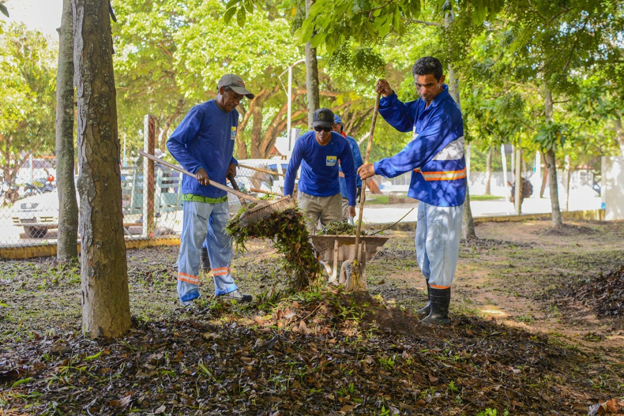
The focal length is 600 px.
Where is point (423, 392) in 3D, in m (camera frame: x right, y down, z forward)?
(0.66, 1.09, 3.56)

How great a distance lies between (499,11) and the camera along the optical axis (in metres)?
5.10

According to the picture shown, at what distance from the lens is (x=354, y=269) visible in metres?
5.30

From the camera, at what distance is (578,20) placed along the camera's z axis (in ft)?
23.2

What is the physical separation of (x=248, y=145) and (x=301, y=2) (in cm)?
2899

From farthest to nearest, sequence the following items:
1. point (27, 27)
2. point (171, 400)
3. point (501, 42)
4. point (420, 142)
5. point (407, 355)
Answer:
point (27, 27)
point (501, 42)
point (420, 142)
point (407, 355)
point (171, 400)

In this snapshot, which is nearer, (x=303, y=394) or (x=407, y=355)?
(x=303, y=394)

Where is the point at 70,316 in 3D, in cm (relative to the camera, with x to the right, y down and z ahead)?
(-212, 95, 529)

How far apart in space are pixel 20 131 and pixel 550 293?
23.7 m

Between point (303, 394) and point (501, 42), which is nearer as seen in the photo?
point (303, 394)

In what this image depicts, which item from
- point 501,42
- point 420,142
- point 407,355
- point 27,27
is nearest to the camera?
point 407,355

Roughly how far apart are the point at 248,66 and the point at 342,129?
518 inches

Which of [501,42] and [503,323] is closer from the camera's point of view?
[503,323]

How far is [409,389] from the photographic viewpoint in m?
3.56

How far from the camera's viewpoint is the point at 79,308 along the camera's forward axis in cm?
559

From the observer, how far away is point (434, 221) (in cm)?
514

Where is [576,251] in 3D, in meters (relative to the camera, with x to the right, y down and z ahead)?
(5.24, 0.87, 11.98)

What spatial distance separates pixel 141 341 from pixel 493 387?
2232 millimetres

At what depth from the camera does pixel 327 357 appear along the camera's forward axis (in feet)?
12.6

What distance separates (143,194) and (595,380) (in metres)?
8.24

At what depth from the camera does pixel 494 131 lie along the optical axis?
14.5m

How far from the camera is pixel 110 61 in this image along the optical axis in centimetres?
381

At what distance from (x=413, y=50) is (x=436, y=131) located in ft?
31.0
